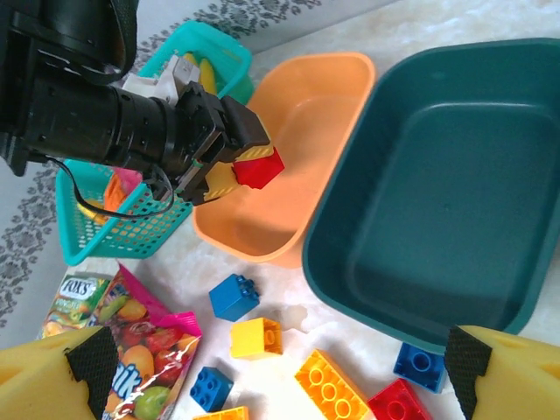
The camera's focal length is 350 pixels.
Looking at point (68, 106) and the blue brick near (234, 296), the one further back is the blue brick near (234, 296).
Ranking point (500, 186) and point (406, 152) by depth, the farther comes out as point (406, 152).
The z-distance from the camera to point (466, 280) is 27.0 cm.
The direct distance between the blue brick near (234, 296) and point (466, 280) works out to 21.5 cm.
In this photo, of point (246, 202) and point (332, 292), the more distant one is point (246, 202).
